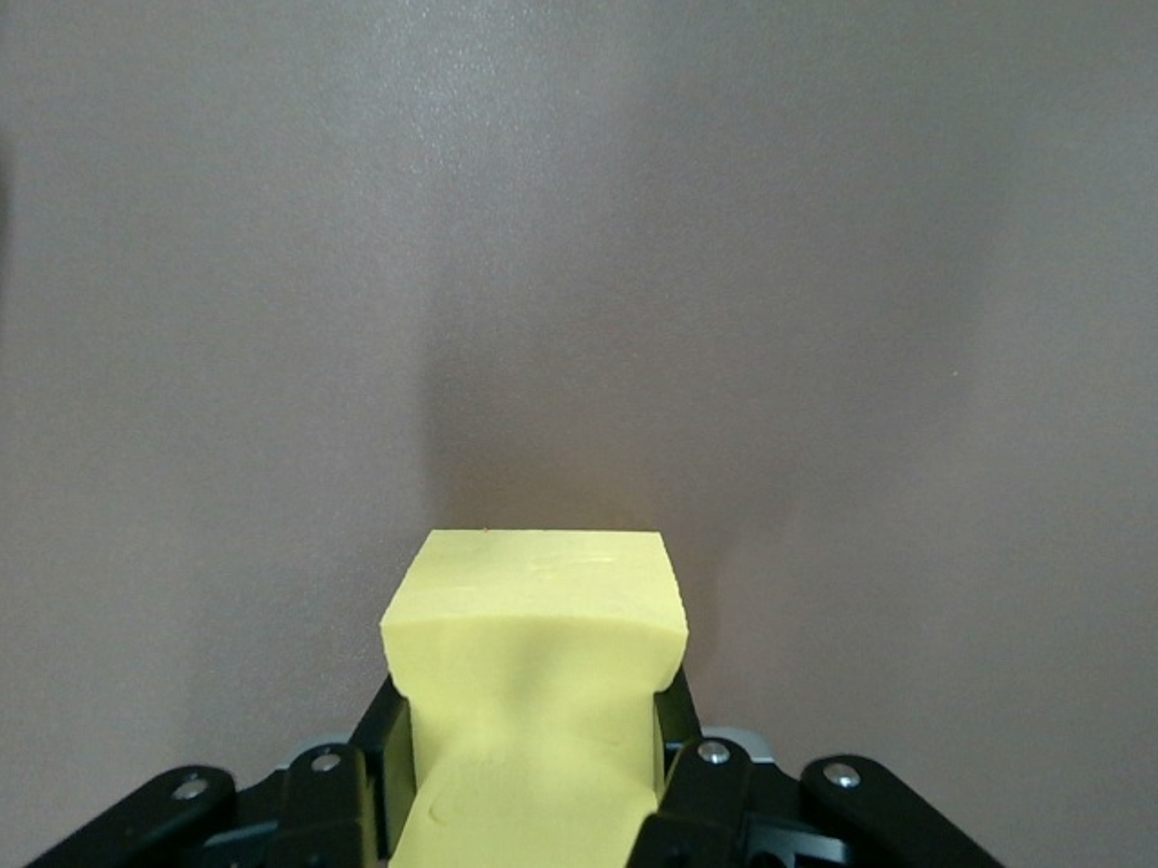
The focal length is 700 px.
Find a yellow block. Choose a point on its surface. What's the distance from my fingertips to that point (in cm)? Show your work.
Where the fingertips would meet: at (537, 691), depth ≈ 16.4 cm
Yellow block: at (532, 642), depth ≈ 13.8 cm
Forward = object depth - fingertip depth = 13.8 - 16.4 = -2.6 cm
Right of the fingertips ≈ 0.1 cm
Down from the fingertips ≈ -1.9 cm
Total distance = √(forward² + right² + down²) = √((-2.6)² + 0.1² + (-1.9)²) = 3.2 cm
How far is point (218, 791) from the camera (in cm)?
10.5
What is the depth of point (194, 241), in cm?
18.1
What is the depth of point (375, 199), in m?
0.180
